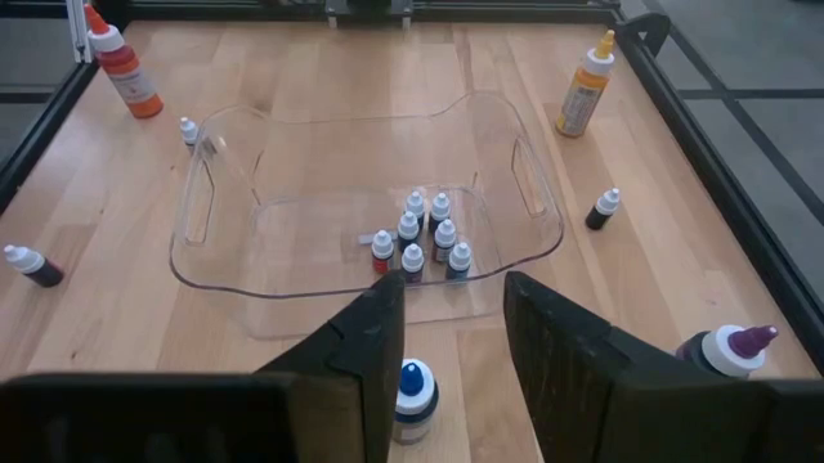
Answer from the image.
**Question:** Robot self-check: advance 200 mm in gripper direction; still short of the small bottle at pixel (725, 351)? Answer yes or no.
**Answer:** no

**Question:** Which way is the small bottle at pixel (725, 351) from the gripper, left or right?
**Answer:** right

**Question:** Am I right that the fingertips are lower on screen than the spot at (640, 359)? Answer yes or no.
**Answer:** no

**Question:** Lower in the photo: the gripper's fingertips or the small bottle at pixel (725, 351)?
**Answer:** the small bottle at pixel (725, 351)

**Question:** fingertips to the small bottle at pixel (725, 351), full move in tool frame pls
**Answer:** right by 177 mm, down by 99 mm and forward by 112 mm

